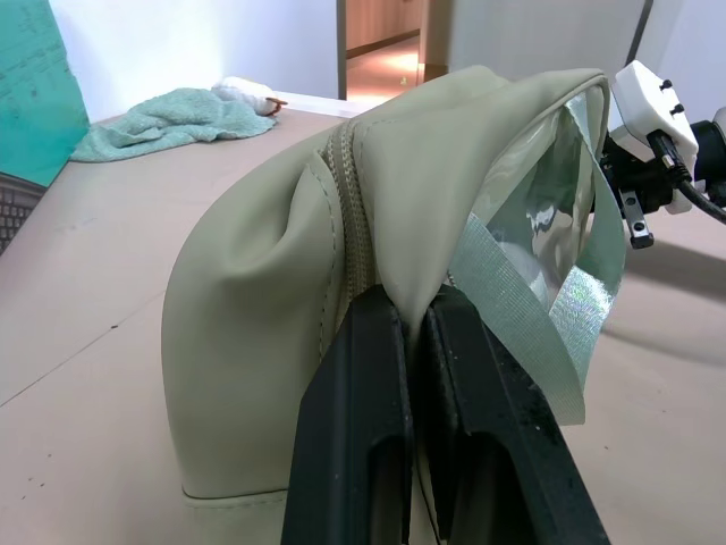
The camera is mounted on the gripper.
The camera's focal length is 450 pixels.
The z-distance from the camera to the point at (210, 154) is 55.6 cm.
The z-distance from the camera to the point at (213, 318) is 9.2 cm.
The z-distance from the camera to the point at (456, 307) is 7.6 cm.
